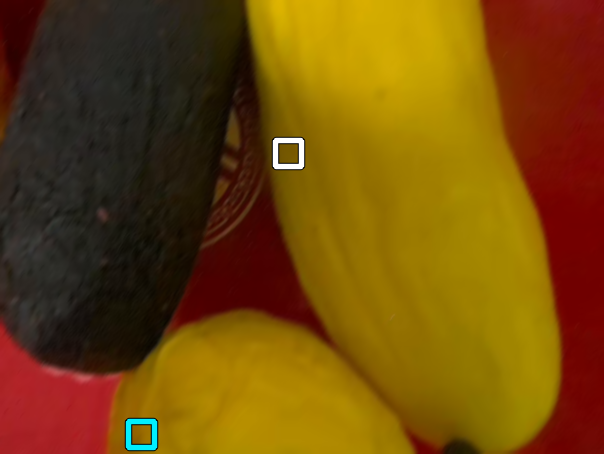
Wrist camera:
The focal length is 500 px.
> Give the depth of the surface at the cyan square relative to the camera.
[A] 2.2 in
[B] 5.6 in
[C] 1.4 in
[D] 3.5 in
D
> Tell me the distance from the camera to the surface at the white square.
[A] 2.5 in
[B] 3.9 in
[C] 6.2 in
B
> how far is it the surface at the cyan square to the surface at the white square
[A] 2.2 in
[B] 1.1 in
A
